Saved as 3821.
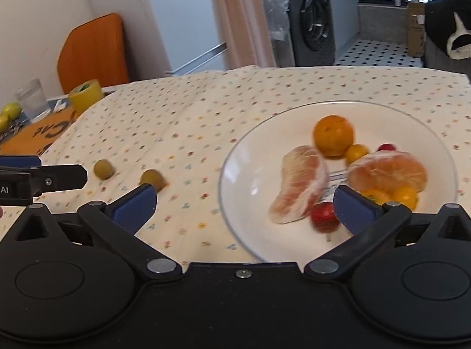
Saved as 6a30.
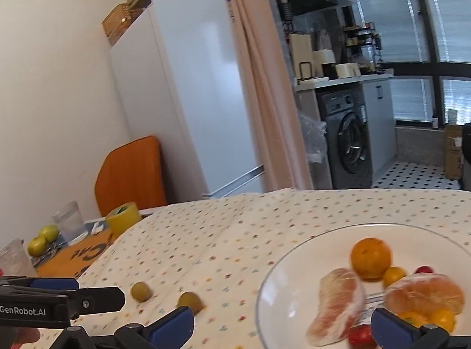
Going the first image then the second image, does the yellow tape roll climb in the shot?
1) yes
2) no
2
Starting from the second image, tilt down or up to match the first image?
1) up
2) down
2
